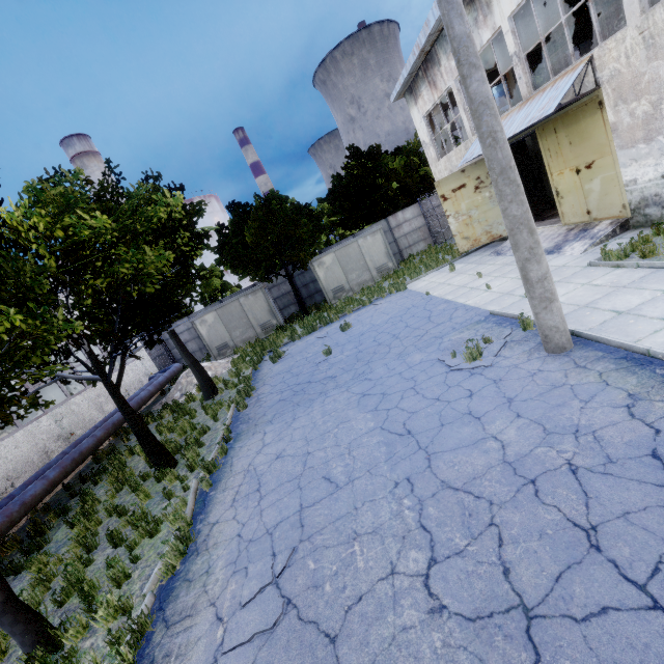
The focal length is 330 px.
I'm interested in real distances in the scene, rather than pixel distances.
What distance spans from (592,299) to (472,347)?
2906 millimetres

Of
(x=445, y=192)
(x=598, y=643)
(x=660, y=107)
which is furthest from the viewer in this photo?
(x=445, y=192)

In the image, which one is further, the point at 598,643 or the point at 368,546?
the point at 368,546

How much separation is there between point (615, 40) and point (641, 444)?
36.1 ft

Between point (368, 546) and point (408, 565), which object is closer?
point (408, 565)

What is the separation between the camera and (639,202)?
10203 mm

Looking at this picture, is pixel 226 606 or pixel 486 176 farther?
pixel 486 176

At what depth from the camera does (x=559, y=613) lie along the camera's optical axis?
9.78ft

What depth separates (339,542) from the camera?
15.6ft

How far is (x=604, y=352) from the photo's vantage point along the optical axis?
19.5 ft

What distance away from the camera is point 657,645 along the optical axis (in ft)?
8.39

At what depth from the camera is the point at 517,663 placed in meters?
2.81

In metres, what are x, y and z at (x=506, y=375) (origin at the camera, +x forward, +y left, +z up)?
(6.62, -3.49, -0.86)

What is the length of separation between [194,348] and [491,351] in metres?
24.2

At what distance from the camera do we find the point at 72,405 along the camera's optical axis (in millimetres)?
15312

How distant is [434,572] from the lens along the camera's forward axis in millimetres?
3799

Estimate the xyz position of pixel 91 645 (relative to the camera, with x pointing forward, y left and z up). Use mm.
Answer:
(5074, 3671, -4797)

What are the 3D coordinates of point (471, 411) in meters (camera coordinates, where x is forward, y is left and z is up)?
(6.09, -2.56, -1.46)

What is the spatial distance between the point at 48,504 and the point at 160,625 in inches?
382

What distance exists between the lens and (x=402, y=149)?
30.0 m

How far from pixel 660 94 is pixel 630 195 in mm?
2754

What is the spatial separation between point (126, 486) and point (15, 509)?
2685mm

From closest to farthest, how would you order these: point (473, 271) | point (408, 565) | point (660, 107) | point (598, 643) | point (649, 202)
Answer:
point (598, 643), point (408, 565), point (660, 107), point (649, 202), point (473, 271)
